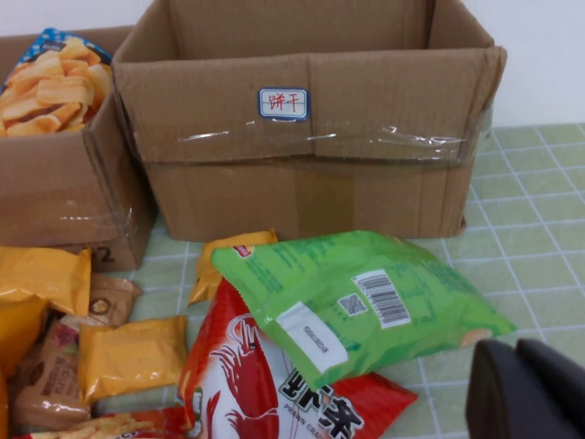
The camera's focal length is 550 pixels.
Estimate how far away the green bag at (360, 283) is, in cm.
37.2
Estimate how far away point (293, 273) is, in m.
0.362
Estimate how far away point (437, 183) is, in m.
0.462
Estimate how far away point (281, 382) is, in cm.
33.2
